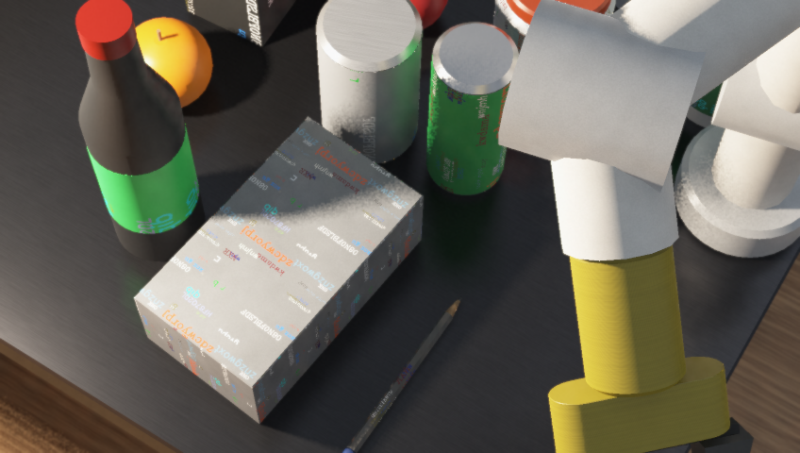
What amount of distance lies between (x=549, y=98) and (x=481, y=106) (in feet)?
0.856

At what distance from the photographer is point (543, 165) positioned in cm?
102.0

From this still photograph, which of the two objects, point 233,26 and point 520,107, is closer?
point 520,107

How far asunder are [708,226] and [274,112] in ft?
1.007

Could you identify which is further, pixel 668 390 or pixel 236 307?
pixel 236 307

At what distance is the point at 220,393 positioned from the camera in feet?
3.076

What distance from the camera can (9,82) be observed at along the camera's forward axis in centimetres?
104.5

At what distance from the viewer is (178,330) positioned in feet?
2.926

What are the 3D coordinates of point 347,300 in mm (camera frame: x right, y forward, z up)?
(-33, 932, -46)

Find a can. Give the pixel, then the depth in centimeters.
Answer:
[371, 74], 91.5 centimeters

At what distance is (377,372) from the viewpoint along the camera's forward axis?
94.8 cm

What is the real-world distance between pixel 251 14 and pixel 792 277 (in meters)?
1.021

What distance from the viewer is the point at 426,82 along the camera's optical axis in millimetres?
1050

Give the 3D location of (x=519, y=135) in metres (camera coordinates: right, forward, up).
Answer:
(0.053, 0.659, 0.040)

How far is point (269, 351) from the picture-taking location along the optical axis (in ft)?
2.907

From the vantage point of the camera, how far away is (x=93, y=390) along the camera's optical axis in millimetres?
939

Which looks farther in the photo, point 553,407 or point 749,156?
point 749,156

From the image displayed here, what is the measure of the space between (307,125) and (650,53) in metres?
0.359
